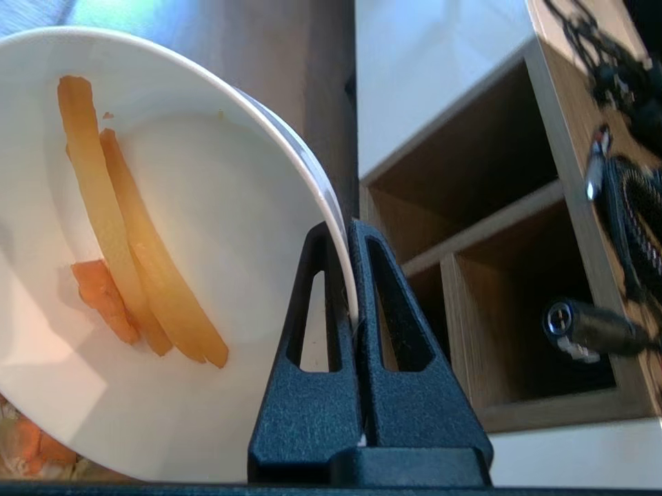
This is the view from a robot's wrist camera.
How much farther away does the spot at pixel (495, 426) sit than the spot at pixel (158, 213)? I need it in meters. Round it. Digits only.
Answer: 0.24
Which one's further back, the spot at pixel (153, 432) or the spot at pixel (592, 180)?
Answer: spot at pixel (592, 180)
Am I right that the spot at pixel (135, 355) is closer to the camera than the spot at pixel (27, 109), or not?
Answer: No
